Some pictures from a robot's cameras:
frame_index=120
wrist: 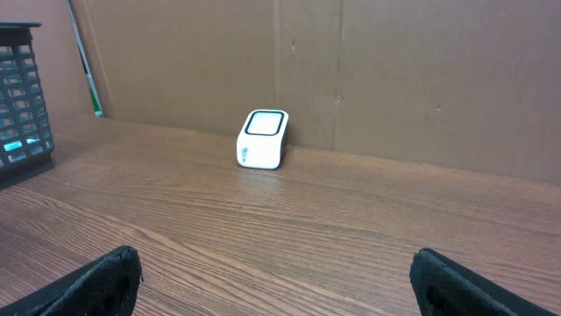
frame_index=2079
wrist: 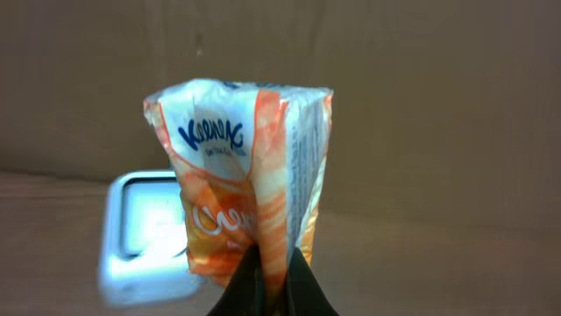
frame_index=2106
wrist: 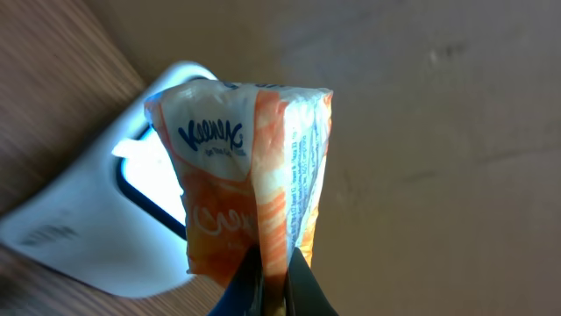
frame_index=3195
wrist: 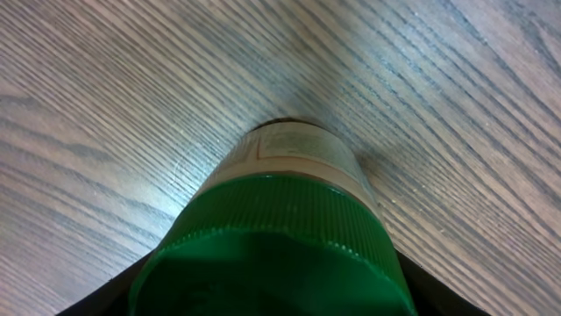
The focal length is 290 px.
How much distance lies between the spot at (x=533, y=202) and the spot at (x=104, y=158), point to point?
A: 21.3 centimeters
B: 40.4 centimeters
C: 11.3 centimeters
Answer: A
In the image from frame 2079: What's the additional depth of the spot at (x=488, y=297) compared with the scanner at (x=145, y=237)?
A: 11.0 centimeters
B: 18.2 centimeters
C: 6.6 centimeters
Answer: A
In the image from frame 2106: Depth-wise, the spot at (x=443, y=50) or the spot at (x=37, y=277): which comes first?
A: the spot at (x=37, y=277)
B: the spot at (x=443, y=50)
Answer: A
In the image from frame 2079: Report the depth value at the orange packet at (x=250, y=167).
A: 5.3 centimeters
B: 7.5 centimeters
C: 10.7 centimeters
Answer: B
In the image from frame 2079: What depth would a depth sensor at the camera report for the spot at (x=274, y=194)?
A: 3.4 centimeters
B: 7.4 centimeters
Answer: B
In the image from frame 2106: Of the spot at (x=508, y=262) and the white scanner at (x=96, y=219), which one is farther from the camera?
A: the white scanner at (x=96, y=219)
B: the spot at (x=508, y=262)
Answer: B
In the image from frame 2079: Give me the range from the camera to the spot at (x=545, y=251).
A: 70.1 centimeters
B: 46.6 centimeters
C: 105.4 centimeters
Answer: B
